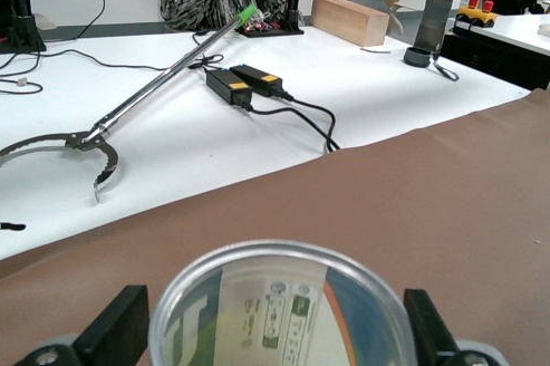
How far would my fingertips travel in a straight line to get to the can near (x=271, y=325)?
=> About 5 millimetres
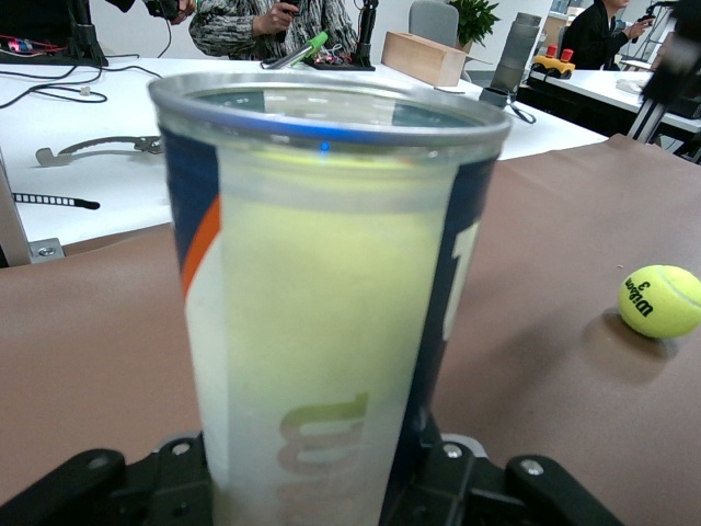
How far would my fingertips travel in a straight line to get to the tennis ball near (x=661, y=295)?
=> About 339 millimetres
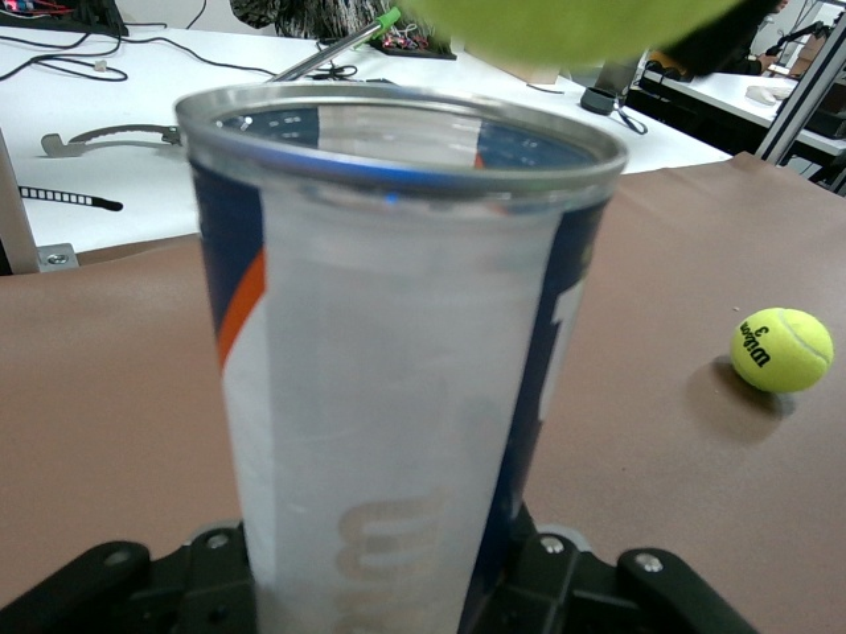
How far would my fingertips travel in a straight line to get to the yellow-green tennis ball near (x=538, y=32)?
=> About 142 millimetres
